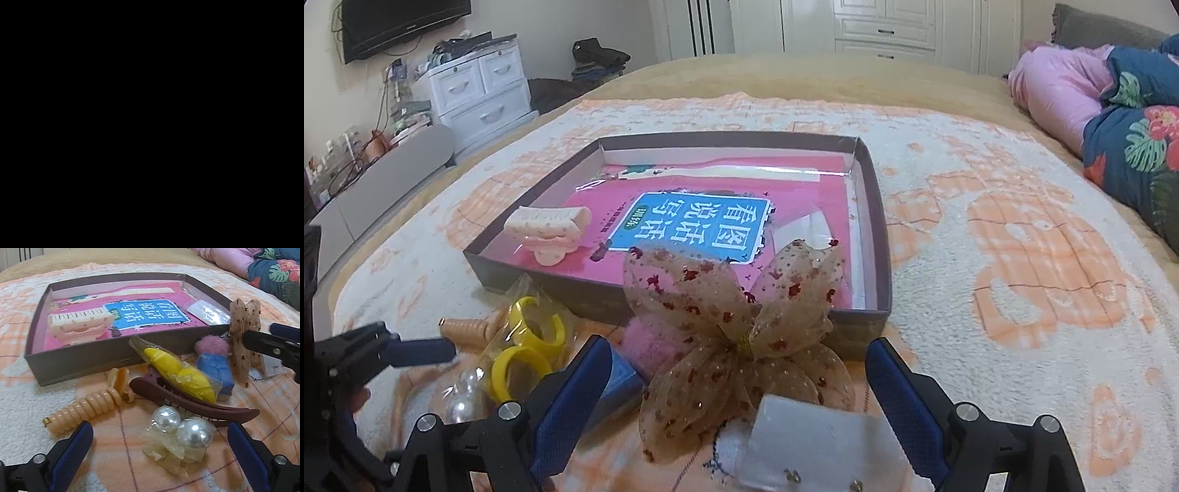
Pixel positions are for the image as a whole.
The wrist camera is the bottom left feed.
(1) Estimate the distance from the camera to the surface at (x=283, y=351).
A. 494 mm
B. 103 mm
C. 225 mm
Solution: B
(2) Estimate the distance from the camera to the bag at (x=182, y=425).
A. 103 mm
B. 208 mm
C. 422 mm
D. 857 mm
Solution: A
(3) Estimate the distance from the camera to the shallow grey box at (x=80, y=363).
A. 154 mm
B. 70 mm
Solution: A
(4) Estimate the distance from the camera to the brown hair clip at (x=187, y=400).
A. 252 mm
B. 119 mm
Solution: B
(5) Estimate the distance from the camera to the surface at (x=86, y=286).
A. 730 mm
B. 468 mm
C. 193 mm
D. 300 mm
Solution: D
